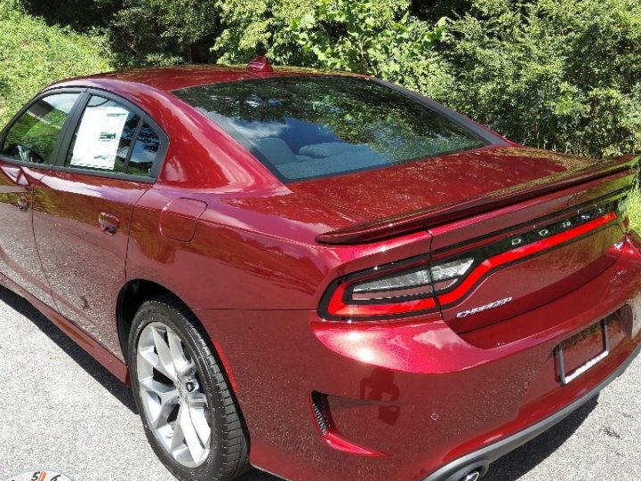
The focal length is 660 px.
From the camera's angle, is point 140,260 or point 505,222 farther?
point 140,260

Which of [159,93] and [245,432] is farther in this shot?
[159,93]

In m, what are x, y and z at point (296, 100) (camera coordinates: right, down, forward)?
(-0.11, -0.65, 3.00)

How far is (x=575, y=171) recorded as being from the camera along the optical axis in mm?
2368

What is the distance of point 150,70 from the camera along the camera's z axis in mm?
3491

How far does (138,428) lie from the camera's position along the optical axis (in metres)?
3.00

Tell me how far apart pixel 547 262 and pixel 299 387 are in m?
0.93

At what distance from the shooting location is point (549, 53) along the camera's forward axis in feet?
22.3

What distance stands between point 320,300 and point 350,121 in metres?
1.25

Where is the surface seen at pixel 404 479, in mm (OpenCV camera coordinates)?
(244, 700, 1936)

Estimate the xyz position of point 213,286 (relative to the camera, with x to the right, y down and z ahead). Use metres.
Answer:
(-0.36, 0.16, 2.20)

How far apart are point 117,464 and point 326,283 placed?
57.8 inches

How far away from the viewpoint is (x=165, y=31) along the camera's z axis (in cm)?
2006

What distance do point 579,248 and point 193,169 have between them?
1441 mm

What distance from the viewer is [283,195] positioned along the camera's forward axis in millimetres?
2236

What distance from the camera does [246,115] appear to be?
9.04ft

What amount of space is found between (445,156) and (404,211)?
2.55 ft

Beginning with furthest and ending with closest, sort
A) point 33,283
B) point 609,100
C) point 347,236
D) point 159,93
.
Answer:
1. point 609,100
2. point 33,283
3. point 159,93
4. point 347,236

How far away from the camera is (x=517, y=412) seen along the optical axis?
6.84 ft

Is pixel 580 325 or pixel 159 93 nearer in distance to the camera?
pixel 580 325

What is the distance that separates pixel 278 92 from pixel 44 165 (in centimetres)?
134

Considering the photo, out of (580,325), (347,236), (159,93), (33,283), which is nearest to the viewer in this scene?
(347,236)

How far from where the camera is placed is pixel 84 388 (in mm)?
3376
